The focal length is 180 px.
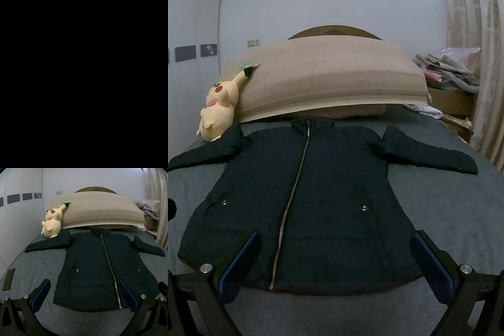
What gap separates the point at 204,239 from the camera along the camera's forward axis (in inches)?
10.53

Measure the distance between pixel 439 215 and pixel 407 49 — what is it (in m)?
1.818

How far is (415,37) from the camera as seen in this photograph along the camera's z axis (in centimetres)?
135.4

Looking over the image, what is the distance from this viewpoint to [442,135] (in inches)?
28.80

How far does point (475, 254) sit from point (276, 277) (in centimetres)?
37.7

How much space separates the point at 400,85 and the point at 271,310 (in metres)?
0.850

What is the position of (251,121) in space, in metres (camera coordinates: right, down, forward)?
(-0.447, -0.251, 0.841)

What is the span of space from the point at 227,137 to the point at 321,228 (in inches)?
20.61

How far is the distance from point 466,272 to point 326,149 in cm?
52.8

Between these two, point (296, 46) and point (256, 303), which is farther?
point (296, 46)

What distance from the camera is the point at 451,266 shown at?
64 mm

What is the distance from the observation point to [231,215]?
1.087ft

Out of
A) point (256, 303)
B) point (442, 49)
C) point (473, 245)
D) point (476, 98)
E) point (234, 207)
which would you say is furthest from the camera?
point (442, 49)

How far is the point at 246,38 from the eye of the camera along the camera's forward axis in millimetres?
1407

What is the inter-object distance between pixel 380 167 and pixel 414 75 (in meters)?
0.502

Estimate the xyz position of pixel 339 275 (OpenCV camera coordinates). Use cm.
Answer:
(0.5, 16.1, 23.2)

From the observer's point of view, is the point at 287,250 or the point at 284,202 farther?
the point at 284,202

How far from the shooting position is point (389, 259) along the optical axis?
257 millimetres

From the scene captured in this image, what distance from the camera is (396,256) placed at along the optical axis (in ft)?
0.854

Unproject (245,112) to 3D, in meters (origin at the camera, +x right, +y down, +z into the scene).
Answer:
(-0.483, -0.303, 0.830)

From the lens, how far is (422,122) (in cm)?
85.7

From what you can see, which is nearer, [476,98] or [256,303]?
[256,303]

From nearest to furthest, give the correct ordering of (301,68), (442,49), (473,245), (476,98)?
1. (473,245)
2. (301,68)
3. (476,98)
4. (442,49)
